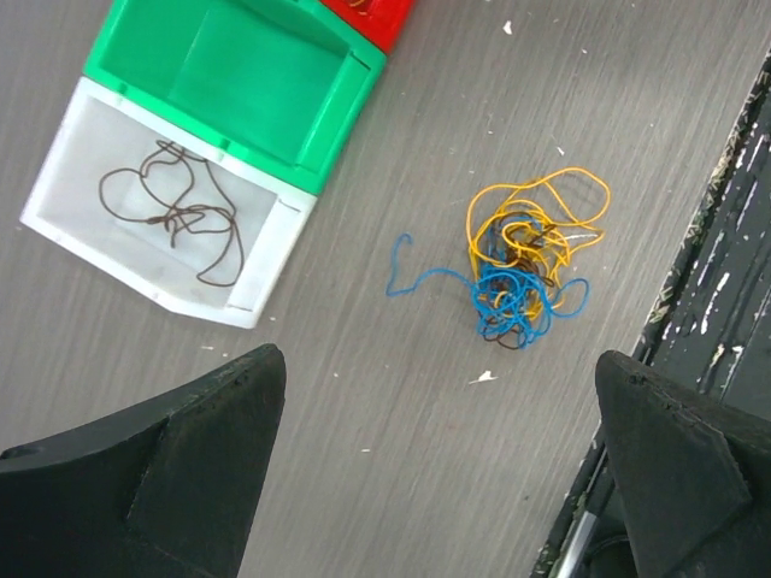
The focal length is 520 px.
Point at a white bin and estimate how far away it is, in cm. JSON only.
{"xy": [111, 131], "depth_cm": 40.3}
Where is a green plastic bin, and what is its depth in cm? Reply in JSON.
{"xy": [253, 71], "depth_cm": 43.6}
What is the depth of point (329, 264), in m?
0.441
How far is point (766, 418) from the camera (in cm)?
39.8
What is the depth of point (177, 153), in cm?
43.5
